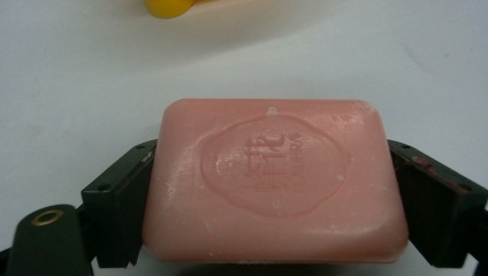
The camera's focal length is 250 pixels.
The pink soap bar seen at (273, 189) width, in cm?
About 4.8 cm
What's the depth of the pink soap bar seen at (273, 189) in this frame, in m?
About 0.070 m
